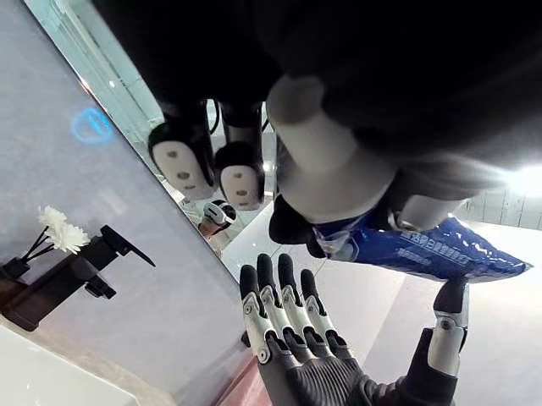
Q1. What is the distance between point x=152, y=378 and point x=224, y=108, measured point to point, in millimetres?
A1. The Euclidean distance from point x=152, y=378 to point x=224, y=108 measures 677 mm.

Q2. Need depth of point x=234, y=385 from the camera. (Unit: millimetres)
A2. The camera is separated from point x=234, y=385 by 702 mm.

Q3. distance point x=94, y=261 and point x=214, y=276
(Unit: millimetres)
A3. The distance from point x=94, y=261 to point x=214, y=276 is 294 mm.

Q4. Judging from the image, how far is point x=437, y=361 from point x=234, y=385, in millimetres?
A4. Going straight from point x=437, y=361 to point x=234, y=385 covers 648 mm.

